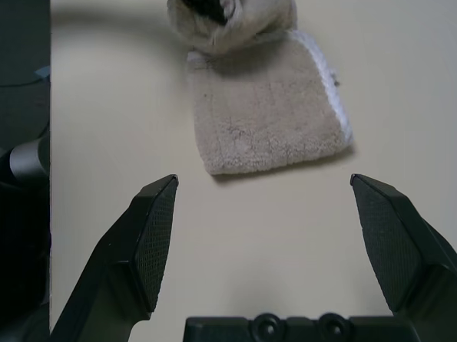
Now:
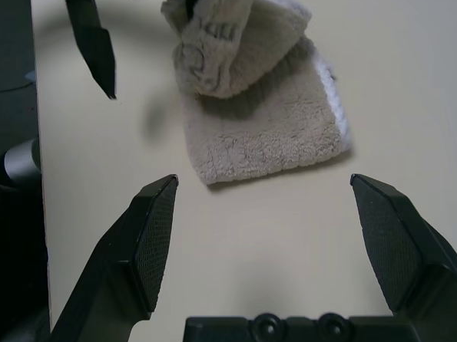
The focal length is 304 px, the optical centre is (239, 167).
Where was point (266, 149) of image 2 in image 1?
[272, 139]
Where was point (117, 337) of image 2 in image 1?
on the gripper
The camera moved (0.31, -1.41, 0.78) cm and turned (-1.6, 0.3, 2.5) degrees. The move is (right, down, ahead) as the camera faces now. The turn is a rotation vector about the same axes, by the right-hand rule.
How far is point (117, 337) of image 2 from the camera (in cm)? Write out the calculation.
In image 1: it moves with the camera, so can't triangulate
Estimated depth ~ 7.8 cm
